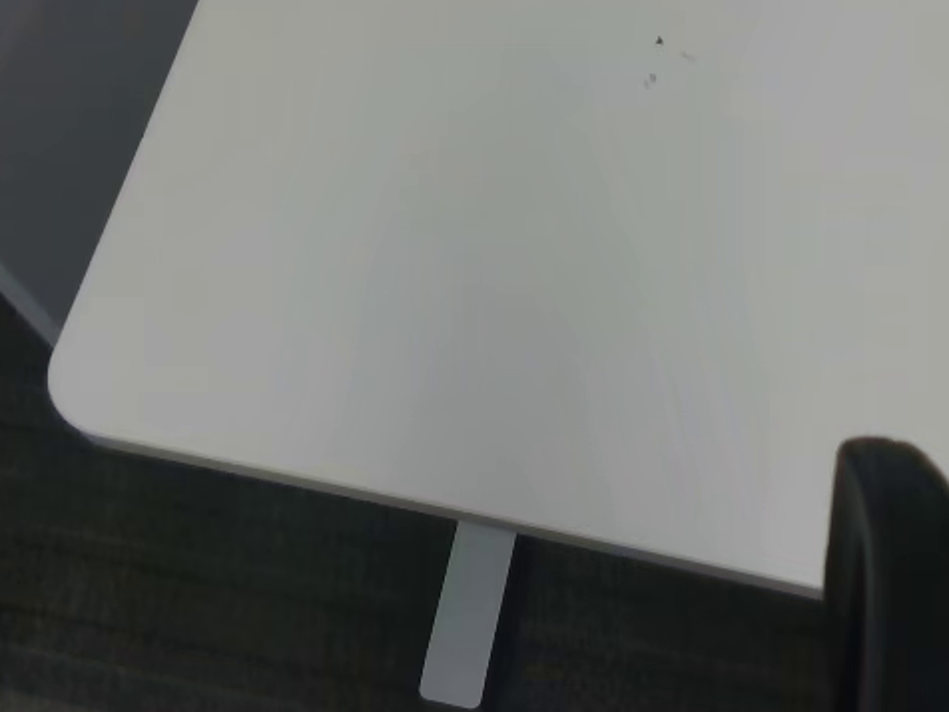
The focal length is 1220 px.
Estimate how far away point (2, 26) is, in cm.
85.2
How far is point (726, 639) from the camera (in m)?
1.370
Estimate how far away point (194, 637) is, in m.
1.383
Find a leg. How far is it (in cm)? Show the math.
Position in the image: (461, 641)
Endpoints: (438, 609), (496, 621)
Size in the image = √((496 - 438)² + (621 - 609)²) = 59 px
Real size ≈ 6.7 cm
Depth = focal length × real size / size in the image = 1220 × 6.7 / 59 = 138.5 cm
